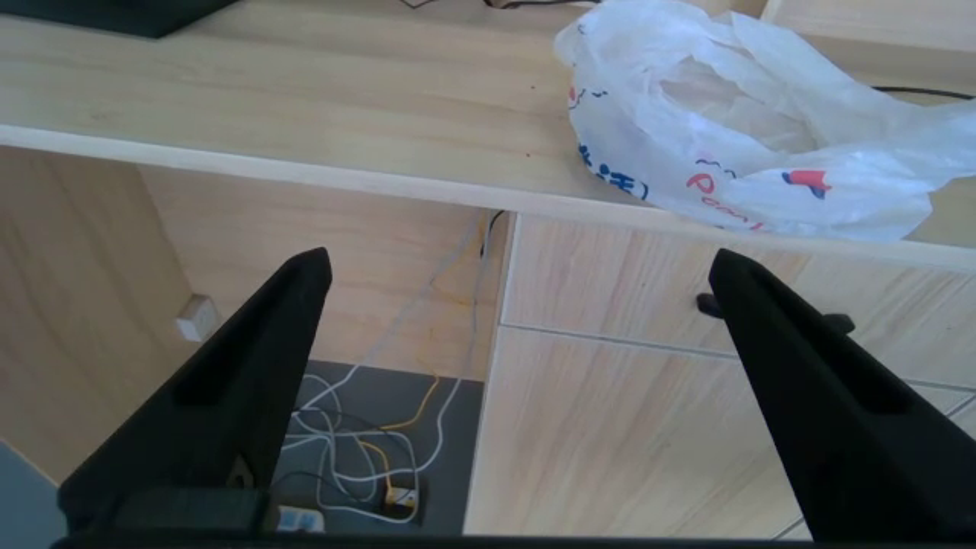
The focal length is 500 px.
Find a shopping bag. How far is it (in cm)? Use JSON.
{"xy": [748, 107], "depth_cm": 48.8}
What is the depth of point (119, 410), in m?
1.07
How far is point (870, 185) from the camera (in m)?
0.31
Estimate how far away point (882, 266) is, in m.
0.39
